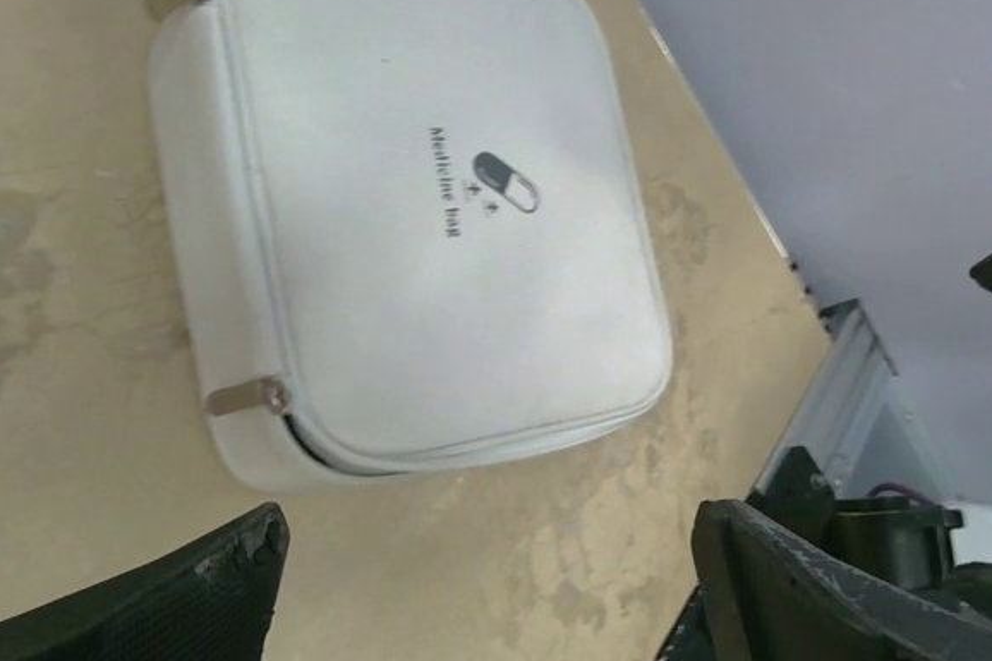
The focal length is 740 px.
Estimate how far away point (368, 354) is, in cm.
31.1
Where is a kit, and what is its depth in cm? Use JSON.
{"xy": [417, 273], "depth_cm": 32.8}
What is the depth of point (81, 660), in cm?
7.8
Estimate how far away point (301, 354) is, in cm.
29.8
